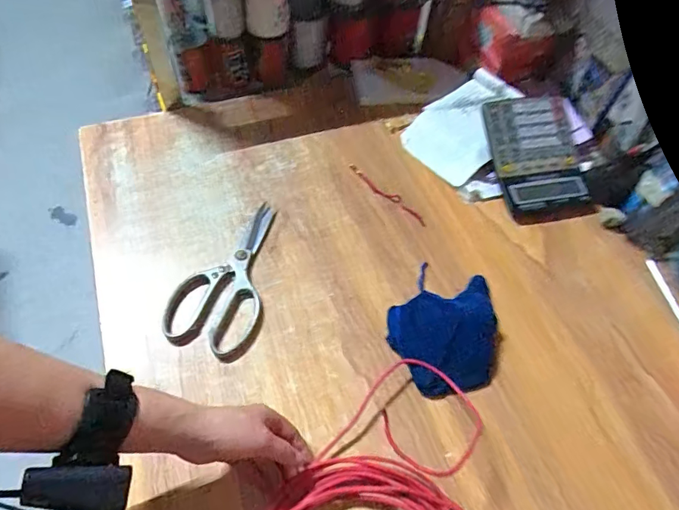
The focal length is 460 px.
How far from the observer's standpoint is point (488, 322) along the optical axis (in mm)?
544

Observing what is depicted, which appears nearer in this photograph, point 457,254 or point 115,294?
point 115,294

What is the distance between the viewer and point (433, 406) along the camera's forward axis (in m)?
0.514

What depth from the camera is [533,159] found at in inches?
27.36

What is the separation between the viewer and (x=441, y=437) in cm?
50.1

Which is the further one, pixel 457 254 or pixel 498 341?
pixel 457 254

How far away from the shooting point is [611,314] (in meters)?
0.603

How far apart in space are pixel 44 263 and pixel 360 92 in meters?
1.287

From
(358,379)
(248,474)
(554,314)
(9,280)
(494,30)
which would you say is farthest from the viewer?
(9,280)

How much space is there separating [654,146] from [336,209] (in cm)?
43.1

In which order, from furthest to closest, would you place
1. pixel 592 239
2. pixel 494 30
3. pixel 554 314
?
pixel 494 30
pixel 592 239
pixel 554 314

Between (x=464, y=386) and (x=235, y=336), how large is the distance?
10.67 inches

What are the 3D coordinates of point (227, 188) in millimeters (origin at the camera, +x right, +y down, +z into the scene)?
(-162, -96, 669)

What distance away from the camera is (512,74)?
784 millimetres

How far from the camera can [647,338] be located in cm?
58.6

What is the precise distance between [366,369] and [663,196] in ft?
1.461

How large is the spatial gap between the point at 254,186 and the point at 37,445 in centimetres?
42.9

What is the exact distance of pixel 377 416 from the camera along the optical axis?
496 millimetres

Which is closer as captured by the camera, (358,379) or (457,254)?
(358,379)

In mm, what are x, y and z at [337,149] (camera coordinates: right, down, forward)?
(-3, -167, 732)

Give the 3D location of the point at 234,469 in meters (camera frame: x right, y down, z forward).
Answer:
(-0.104, 0.212, 0.456)

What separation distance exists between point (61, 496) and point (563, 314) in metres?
0.565

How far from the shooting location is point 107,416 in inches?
13.78
